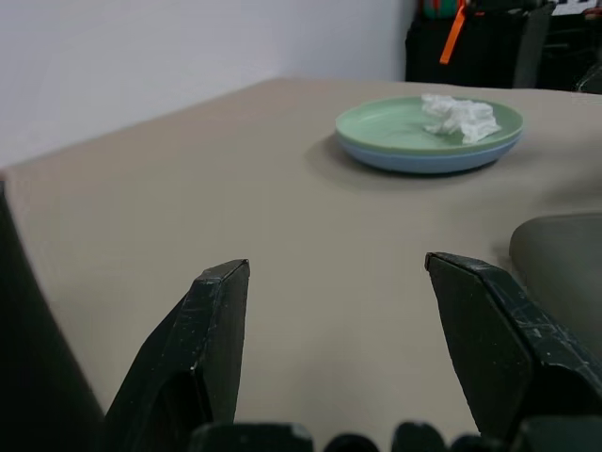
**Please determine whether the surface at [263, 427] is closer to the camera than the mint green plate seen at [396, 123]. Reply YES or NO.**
YES

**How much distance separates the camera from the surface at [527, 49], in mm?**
898 millimetres

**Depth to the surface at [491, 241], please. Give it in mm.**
248 millimetres

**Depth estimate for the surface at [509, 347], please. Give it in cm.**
6.5 centimetres

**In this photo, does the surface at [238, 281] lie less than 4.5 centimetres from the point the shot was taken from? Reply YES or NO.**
NO

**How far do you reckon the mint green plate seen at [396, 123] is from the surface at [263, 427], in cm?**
43.8 centimetres

